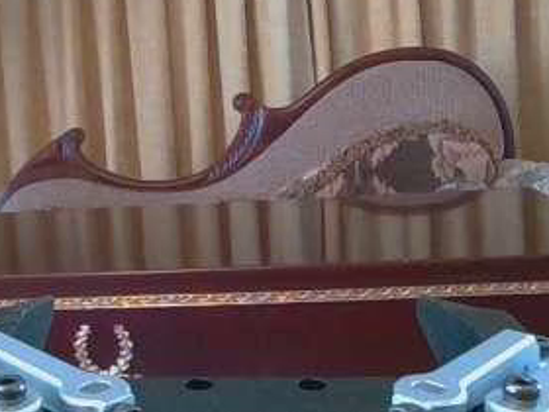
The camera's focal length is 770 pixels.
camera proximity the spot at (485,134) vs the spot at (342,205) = spot at (342,205)
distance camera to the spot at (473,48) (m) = 2.90
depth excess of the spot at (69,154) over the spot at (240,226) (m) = 1.39
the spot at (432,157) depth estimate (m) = 2.12
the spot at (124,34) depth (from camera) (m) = 2.93
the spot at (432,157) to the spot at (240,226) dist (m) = 1.18
